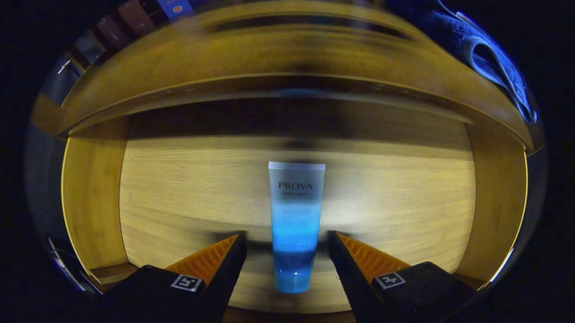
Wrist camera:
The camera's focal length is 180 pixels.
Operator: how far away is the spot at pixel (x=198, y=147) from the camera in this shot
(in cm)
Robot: About 17.2 centimetres
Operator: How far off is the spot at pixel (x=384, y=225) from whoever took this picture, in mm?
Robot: About 151 millimetres
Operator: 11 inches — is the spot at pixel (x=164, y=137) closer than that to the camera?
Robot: Yes
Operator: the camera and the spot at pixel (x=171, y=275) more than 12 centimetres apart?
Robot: No
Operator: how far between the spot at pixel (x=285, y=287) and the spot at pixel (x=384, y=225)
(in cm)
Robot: About 11.9 centimetres
